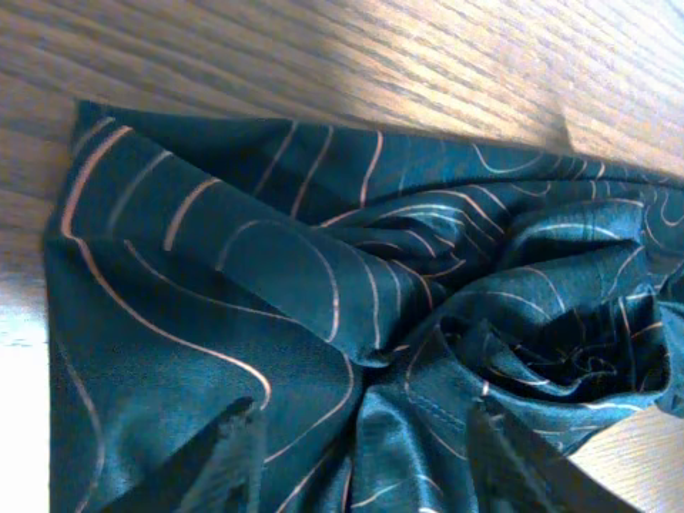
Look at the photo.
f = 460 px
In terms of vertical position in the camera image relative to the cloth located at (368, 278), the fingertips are further down.
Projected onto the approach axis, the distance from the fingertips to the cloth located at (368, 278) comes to 4.3 cm.
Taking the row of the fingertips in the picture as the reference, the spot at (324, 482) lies below it.
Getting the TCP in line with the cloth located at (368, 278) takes 0.1 cm right and 0.9 cm up.
